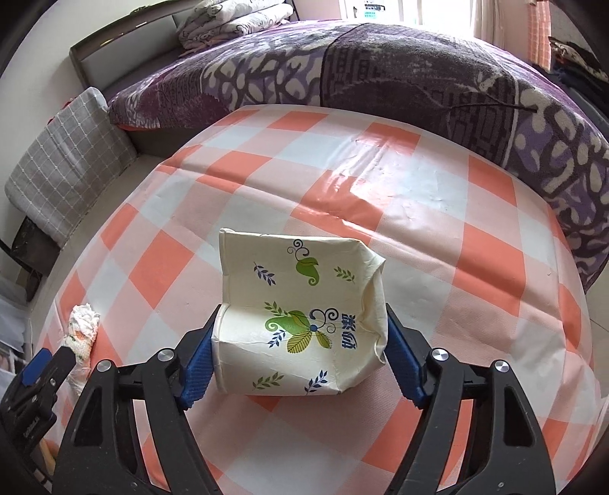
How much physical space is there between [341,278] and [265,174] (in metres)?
0.13

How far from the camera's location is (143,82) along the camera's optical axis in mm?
592

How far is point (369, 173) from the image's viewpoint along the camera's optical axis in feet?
0.57

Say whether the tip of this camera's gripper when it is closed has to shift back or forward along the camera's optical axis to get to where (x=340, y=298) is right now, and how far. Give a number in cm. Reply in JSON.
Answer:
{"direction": "back", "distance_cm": 3.1}

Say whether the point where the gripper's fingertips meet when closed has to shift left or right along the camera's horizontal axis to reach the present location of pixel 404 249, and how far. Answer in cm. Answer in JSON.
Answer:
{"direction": "right", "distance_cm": 5.9}

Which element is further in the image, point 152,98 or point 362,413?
point 152,98

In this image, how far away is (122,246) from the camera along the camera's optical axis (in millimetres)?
189

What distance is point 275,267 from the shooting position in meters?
0.10

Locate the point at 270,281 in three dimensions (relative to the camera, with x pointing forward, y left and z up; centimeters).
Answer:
(10.2, 1.5, -1.4)

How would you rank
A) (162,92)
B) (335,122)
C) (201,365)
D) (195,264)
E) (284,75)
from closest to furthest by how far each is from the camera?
(201,365) → (195,264) → (335,122) → (284,75) → (162,92)

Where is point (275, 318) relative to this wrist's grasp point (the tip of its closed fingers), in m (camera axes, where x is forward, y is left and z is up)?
(-0.031, 0.014, 0.006)

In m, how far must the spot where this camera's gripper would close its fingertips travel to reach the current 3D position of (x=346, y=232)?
0.06

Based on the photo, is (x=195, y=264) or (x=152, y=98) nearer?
(x=195, y=264)

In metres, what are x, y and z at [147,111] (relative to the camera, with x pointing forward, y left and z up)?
(0.538, 0.514, 0.447)

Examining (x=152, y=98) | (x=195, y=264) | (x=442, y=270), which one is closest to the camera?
(x=442, y=270)

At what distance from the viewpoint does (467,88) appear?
173 mm

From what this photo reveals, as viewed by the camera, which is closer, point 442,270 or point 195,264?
point 442,270

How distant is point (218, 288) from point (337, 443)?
120 mm

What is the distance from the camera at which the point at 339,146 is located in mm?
203

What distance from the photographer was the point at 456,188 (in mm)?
158

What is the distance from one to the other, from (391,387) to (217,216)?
0.554ft

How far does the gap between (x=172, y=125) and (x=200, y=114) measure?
16.2cm

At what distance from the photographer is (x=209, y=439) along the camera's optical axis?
9.6 centimetres

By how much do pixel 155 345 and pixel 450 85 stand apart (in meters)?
0.38

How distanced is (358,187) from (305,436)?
0.17 m

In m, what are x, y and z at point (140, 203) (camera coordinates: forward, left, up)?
(0.217, 0.187, 0.052)

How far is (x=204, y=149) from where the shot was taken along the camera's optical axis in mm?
243
